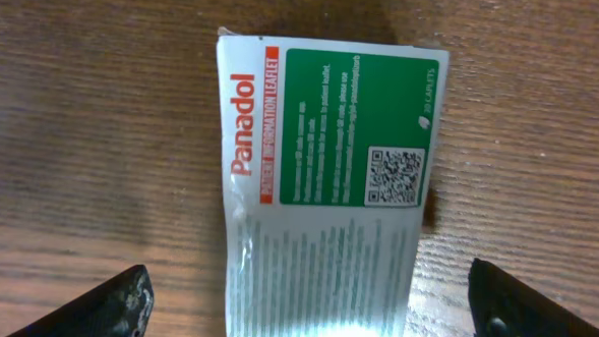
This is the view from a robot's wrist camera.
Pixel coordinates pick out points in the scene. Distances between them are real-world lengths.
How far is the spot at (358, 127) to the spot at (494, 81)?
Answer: 59 mm
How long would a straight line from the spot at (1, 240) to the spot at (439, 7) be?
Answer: 157 mm
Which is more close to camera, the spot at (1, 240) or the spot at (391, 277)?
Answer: the spot at (391, 277)
